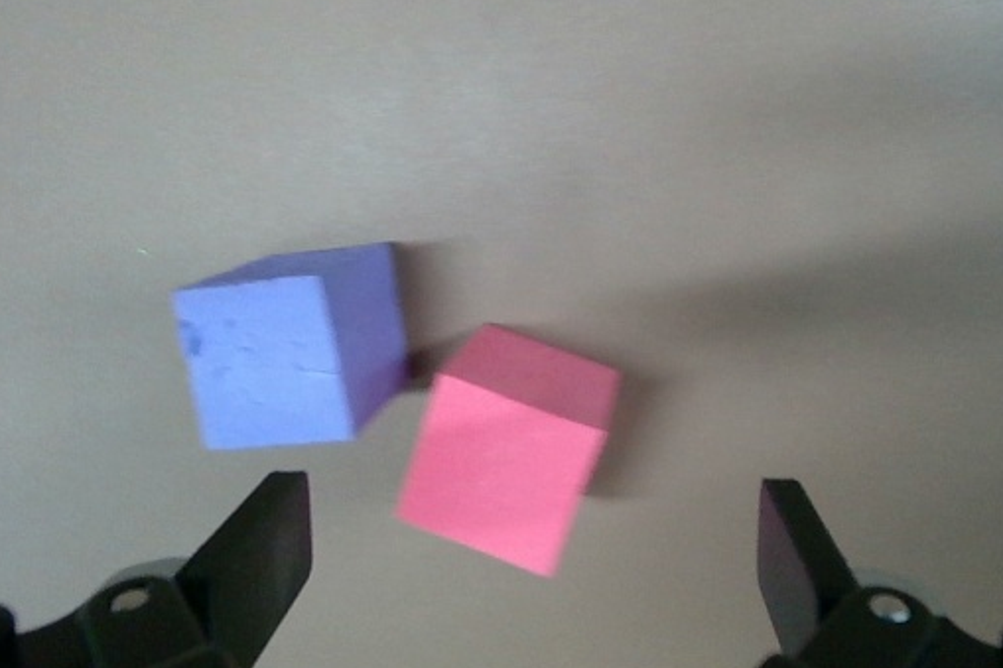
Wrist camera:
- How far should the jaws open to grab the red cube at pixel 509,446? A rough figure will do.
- 6 cm
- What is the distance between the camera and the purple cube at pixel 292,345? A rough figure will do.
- 27 cm
